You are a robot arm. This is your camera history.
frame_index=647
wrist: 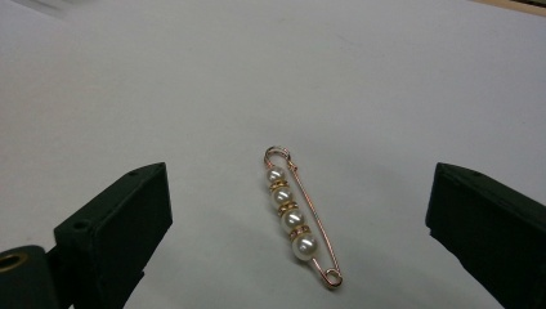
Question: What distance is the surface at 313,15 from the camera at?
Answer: 26.6 centimetres

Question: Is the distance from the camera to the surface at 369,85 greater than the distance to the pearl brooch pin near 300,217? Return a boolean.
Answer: True

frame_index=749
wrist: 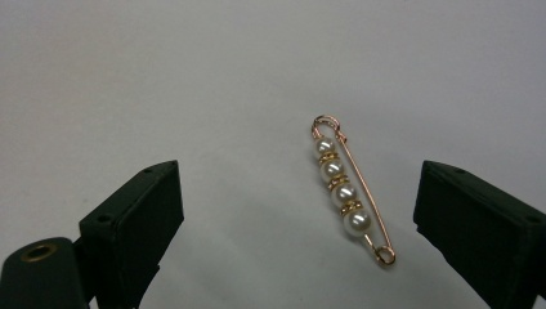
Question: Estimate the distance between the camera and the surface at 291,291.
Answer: 10.9 centimetres

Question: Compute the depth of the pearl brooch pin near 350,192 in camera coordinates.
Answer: 12.3 centimetres

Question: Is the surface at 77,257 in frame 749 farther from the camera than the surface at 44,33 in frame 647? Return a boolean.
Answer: False

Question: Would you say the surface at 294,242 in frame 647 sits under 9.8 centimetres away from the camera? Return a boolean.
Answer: False

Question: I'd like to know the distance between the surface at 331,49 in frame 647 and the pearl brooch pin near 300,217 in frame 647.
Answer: 15.8 centimetres

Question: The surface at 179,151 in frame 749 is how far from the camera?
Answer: 14.3 centimetres

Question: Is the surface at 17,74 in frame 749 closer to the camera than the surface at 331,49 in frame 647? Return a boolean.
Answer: True

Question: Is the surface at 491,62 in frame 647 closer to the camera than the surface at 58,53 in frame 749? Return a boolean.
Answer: False

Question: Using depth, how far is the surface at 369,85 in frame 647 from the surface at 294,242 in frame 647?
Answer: 13.4 centimetres

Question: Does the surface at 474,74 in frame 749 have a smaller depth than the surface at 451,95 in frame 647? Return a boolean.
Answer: True

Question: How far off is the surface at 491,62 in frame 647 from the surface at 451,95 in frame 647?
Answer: 6.8 centimetres

